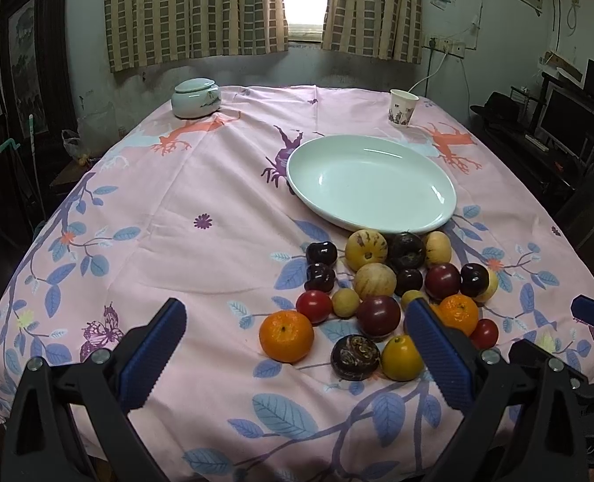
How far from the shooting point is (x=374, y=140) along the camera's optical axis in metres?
0.458

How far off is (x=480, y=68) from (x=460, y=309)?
1535mm

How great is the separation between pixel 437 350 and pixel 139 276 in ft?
0.971

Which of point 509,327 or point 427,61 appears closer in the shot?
point 509,327

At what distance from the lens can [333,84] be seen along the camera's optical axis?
1164mm

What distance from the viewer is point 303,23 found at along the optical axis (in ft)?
3.196

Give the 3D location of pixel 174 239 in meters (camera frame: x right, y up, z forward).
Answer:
(-0.152, 0.000, 0.315)

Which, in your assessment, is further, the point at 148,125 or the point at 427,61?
the point at 427,61

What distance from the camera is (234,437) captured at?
0.155 metres

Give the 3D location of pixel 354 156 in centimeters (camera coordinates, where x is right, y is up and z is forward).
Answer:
(10.1, 14.7, 45.2)

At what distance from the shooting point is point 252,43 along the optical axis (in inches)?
36.85

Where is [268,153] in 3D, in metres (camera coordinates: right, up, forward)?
(-0.052, 0.158, 0.471)

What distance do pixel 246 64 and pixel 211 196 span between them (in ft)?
3.484

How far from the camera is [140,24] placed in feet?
2.574

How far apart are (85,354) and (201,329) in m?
0.132

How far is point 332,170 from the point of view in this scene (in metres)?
0.422

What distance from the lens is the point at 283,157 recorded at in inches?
18.12

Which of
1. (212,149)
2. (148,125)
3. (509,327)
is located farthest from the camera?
(148,125)

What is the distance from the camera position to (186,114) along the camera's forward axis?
59.9cm

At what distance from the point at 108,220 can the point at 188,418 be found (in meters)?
0.306

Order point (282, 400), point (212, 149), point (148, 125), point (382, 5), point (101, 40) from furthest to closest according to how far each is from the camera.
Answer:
point (101, 40) → point (382, 5) → point (148, 125) → point (212, 149) → point (282, 400)

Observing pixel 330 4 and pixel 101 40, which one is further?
pixel 101 40

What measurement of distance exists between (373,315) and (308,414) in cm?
9.9
